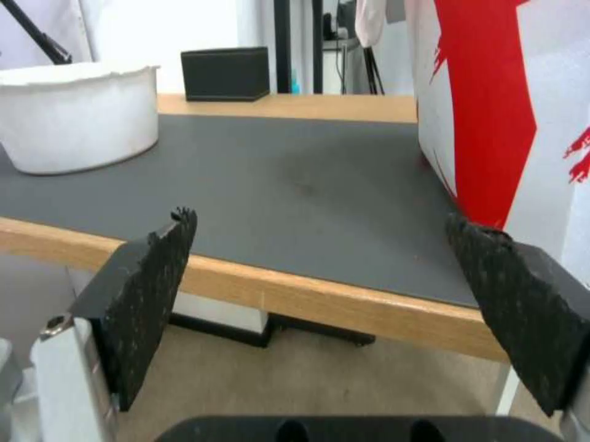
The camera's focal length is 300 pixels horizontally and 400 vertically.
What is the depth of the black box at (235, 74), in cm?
78.7
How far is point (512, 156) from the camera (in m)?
0.179
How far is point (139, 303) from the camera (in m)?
0.088
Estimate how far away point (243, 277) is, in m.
0.243
